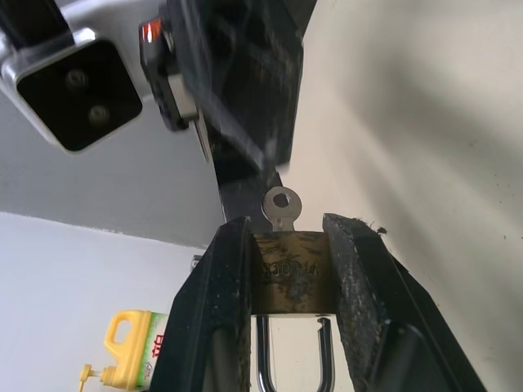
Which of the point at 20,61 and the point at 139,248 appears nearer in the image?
the point at 20,61

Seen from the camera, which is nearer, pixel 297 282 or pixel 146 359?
pixel 297 282

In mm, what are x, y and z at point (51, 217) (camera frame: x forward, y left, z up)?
(810, 533, -52)

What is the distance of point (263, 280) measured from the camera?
0.299 ft

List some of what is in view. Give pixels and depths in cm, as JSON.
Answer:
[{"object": "brass padlock", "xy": [293, 274], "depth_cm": 9.2}, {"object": "key", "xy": [280, 205], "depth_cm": 12.9}]

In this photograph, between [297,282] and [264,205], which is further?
[264,205]

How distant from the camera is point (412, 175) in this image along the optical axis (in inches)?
7.67

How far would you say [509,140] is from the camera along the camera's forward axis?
136 mm

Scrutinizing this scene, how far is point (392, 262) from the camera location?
0.232 feet

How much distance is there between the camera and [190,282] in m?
0.071

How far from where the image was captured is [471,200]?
0.148 m

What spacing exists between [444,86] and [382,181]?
7.0cm

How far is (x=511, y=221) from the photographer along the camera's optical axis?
128mm

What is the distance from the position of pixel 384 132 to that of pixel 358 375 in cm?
19.7

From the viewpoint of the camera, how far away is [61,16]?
4.95 inches

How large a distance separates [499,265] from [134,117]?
0.170 meters

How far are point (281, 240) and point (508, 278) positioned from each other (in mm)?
97

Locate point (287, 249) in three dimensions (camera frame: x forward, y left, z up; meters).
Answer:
(0.095, -0.008, -0.015)
